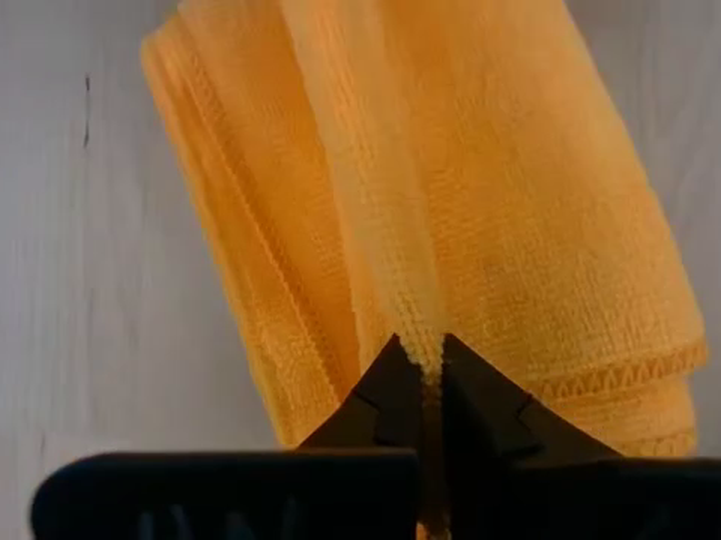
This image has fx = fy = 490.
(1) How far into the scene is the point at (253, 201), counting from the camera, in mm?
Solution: 131 mm
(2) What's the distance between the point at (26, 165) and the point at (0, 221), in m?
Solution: 0.018 m
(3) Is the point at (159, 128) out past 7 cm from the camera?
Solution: yes
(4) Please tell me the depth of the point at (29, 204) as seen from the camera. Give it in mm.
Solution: 147 mm
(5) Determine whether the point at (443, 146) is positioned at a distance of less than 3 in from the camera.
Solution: no
